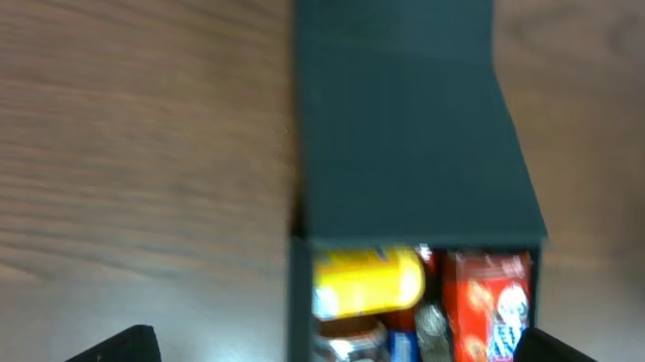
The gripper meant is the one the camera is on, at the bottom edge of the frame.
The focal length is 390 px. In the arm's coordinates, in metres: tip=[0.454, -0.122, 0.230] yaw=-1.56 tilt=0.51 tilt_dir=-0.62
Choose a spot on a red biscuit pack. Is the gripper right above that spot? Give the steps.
Red biscuit pack: at (487, 311)
Spot straight below the gripper: (241, 236)
Error right in the picture ≈ 0.179 m
Error up in the picture ≈ -0.054 m
Picture right, in the arm's axes = (cos(yaw), sin(yaw)) = (cos(-1.56), sin(-1.56)) = (0.011, -1.000)
Picture up, in the arm's axes = (-sin(yaw), cos(yaw)) = (1.000, 0.011)
Move = error right × picture right + error up × picture up = 0.179 × (0.011, -1.000) + (-0.054) × (1.000, 0.011) = (-0.052, -0.180) m
New position = tip + move = (0.454, -0.122) + (-0.052, -0.180) = (0.402, -0.302) m
Length of the move = √((-0.052)² + (-0.180)²) = 0.187 m
Lined up (within 0.02 m)? 0.187 ≥ 0.02, so no
